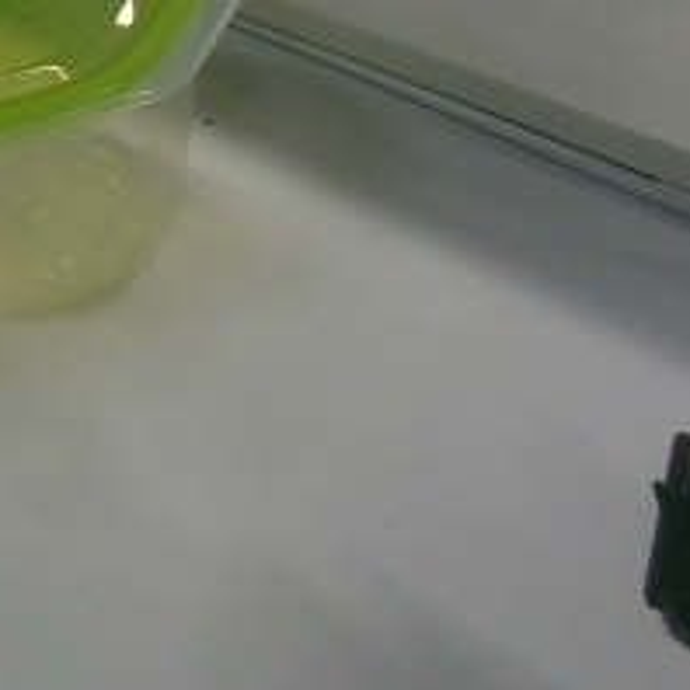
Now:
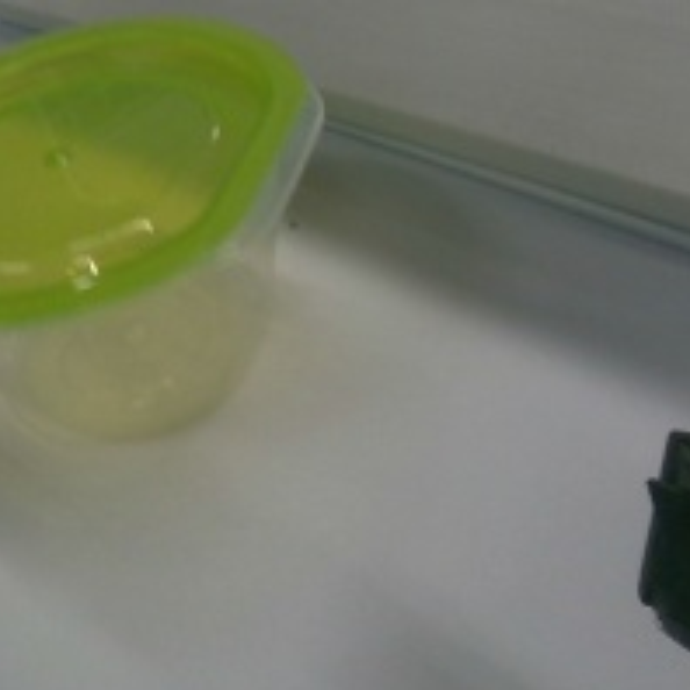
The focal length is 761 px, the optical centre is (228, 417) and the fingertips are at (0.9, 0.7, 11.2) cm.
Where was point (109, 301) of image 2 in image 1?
[8, 135]
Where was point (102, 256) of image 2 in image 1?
[4, 90]
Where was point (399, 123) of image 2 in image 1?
[316, 26]
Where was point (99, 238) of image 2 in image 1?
[1, 77]
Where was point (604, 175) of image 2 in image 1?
[515, 91]
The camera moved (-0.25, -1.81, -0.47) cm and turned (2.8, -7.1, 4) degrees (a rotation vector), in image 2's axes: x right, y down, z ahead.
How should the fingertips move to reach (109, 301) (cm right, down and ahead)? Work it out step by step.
In image 1: (8, 135)
Lens distortion: small
Corrected for the turn = (8, 135) rotated by (-2.8, 7.1, -4) degrees = (93, 196)
Parallax in y = 196 − 301 = -105 px
Pixels from centre = 196 − 417 = -221 px
Depth = (focal length × move down − pixels from centre × move ahead) ÷ parallax = (761 × (-1.81) − (-221) × (-0.47)) ÷ (-105) = (-1377.41 − 103.87) ÷ (-105) = -1481.28 ÷ (-105) = 14.1 cm
Right of the camera = (x − centre x) × depth ÷ focal length = (109 − 228) × 14.1 ÷ 761 = -2.2 cm
Down from the camera = (y − centre y) × depth ÷ focal length = (301 − 417) × 14.1 ÷ 761 = -2.1 cm
Offset = (right, down, depth) − fingertips = (-2.2, -2.1, 14.1) − (0.9, 0.7, 11.2) = (-3.1, -2.8, 2.9) cm
Between the fingers? no
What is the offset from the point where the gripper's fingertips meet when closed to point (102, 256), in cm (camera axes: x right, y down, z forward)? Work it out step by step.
In image 1: (4, 90)
Lens distortion: small
Corrected for the turn = (4, 90) rotated by (-2.8, 7.1, -4) degrees = (87, 154)
Parallax in y = 154 − 256 = -102 px
Pixels from centre = 154 − 417 = -263 px
Depth = (focal length × move down − pixels from centre × move ahead) ÷ parallax = (761 × (-1.81) − (-263) × (-0.47)) ÷ (-102) = (-1377.41 − 123.61) ÷ (-102) = -1501.02 ÷ (-102) = 14.7 cm
Right of the camera = (x − centre x) × depth ÷ focal length = (102 − 228) × 14.7 ÷ 761 = -2.4 cm
Down from the camera = (y − centre y) × depth ÷ focal length = (256 − 417) × 14.7 ÷ 761 = -3.1 cm
Offset = (right, down, depth) − fingertips = (-2.4, -3.1, 14.7) − (0.9, 0.7, 11.2) = (-3.3, -3.8, 3.5) cm
Between the fingers? no
